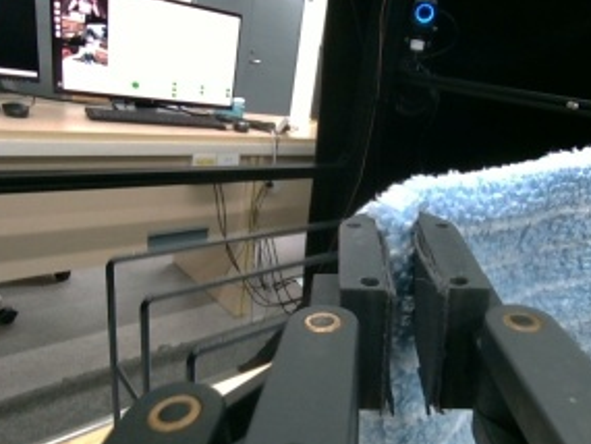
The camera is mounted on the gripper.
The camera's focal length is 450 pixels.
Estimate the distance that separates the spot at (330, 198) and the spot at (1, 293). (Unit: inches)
51.6 in.
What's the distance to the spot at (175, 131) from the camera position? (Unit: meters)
1.518 m.
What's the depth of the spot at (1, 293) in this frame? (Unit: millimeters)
1832 mm.
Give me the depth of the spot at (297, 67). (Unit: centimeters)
518.8 cm.
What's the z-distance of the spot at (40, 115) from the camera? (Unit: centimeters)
140.8 cm.
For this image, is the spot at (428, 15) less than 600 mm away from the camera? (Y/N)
N.
